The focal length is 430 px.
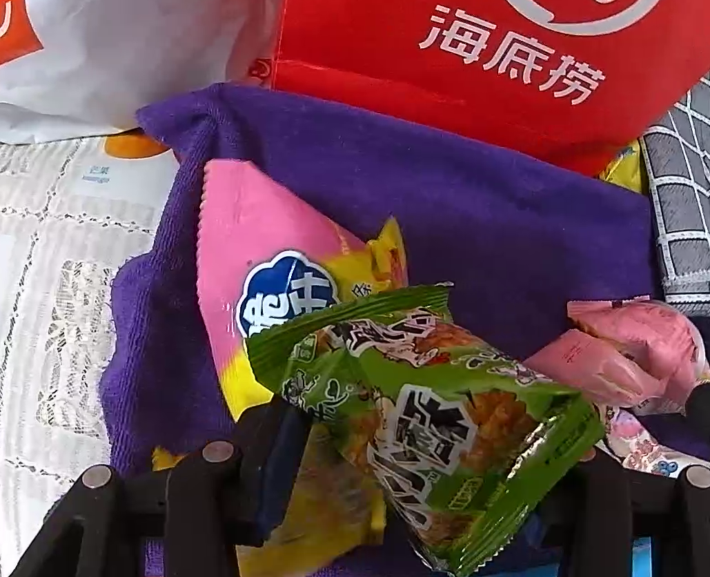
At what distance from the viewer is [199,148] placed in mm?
173

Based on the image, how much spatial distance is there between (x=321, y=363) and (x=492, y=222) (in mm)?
172

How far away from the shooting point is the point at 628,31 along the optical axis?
0.140m

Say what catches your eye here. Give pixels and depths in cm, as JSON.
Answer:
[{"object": "pink-and-yellow packet", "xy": [266, 251], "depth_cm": 13.4}, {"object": "purple towel", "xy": [475, 223], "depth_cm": 22.9}, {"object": "green snack packet", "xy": [432, 404], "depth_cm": 7.5}]

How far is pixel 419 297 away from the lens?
11.9cm

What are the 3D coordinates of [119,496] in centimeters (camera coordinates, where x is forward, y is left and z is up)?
(6.8, 4.8, -4.2)

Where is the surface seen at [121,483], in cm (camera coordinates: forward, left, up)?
(7.2, 5.0, -4.1)

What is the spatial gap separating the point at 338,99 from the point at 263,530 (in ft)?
0.648

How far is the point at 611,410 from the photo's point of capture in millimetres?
173

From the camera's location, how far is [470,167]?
220mm

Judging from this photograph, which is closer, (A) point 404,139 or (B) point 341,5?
(B) point 341,5

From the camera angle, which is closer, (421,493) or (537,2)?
(421,493)

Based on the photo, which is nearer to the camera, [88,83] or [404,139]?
[88,83]

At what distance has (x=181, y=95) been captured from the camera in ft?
0.574

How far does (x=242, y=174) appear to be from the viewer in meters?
0.143

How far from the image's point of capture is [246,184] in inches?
5.55

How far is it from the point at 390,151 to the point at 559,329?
136 mm

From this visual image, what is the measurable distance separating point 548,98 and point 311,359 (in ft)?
0.607
